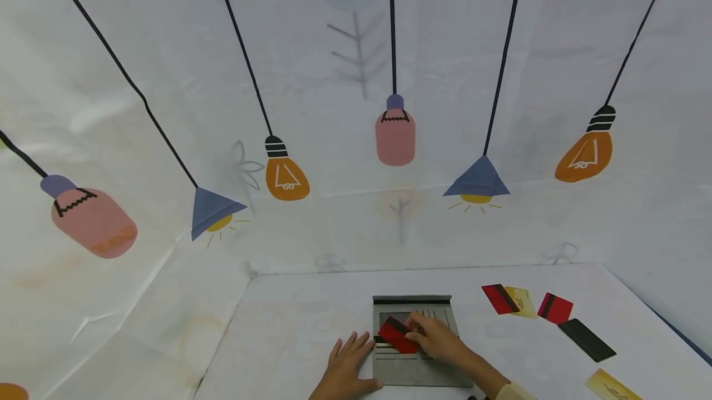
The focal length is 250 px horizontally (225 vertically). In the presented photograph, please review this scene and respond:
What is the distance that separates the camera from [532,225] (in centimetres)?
61.9

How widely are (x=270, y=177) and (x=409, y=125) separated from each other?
0.323m

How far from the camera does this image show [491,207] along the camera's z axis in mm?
591

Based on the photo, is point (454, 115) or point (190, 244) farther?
point (190, 244)

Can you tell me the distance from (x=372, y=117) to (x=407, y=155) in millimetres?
110

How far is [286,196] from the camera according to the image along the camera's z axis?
597 millimetres

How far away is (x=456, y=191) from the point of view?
57.3 cm

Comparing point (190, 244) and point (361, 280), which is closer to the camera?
point (190, 244)

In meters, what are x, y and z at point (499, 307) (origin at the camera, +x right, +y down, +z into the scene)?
(0.345, 0.284, 0.613)

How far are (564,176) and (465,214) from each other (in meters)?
0.210

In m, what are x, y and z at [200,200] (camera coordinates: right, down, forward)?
(-0.336, -0.001, 0.551)

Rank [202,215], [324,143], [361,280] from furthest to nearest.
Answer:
[361,280] → [202,215] → [324,143]

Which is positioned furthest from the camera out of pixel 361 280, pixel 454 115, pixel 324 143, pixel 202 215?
pixel 361 280

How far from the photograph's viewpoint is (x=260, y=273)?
775 millimetres

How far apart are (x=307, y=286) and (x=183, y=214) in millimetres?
385

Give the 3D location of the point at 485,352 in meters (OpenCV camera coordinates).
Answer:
(0.271, 0.352, 0.533)

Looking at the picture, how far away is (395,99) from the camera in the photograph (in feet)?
1.499

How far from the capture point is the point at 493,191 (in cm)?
56.1

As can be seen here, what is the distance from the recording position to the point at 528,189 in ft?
1.820

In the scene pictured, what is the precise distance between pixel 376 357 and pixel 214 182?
0.547m

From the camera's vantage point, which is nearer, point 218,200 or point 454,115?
point 454,115

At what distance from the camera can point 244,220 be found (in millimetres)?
652

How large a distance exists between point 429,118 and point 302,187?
1.011 ft
